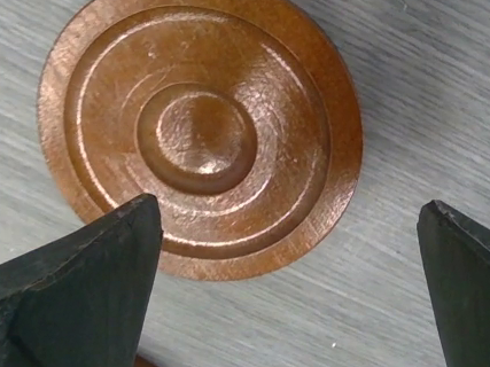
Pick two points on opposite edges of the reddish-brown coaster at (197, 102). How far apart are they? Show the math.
Actual size ≈ 11.1 cm
Edges: (63, 32), (343, 210)
Size in pixels = √((343 − 63)² + (210 − 32)²) = 332 px
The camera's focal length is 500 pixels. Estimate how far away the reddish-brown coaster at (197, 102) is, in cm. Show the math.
Depth = focal length × actual size ÷ size in pixels = 500 × 11.1 ÷ 332 = 16.7 cm
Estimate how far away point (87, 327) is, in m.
0.098
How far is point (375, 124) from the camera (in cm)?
16.9
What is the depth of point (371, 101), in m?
0.166
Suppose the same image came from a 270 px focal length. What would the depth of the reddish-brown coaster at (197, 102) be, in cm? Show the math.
Depth = focal length × actual size ÷ size in pixels = 270 × 11.1 ÷ 332 = 9.0 cm
